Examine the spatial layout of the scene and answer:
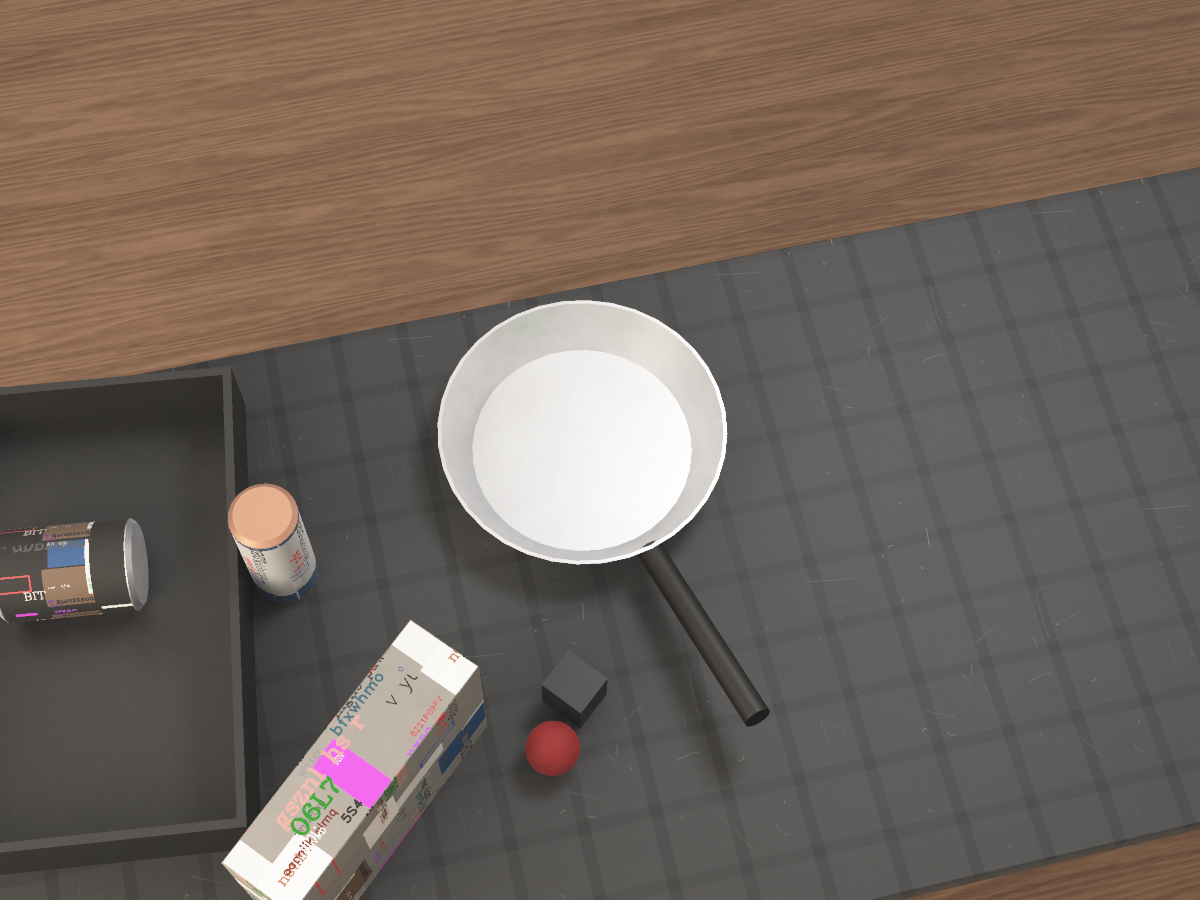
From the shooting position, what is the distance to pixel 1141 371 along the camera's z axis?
160.6 cm

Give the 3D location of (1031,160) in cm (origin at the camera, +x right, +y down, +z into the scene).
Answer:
(59.4, -39.8, 253.5)

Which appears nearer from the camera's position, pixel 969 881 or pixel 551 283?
pixel 969 881

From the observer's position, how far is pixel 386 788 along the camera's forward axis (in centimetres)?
128.4

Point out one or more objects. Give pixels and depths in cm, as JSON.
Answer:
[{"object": "ball", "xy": [552, 748], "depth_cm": 141.9}, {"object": "block", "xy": [574, 689], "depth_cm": 143.5}]

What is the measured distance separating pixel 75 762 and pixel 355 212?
3.879ft

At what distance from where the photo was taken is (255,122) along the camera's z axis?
8.323 feet

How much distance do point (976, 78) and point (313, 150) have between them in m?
0.930

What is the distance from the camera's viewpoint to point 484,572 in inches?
59.85

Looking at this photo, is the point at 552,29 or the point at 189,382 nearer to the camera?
the point at 189,382

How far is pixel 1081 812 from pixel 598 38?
1.493m

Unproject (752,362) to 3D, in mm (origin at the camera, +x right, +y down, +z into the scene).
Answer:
(133, -76, 1602)

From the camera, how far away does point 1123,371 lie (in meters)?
1.605

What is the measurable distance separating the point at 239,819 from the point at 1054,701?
2.128 feet

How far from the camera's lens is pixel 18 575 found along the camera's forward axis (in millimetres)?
1433

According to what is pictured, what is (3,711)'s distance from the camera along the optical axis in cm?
146.3

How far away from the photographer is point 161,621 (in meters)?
1.495

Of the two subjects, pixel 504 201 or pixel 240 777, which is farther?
pixel 504 201
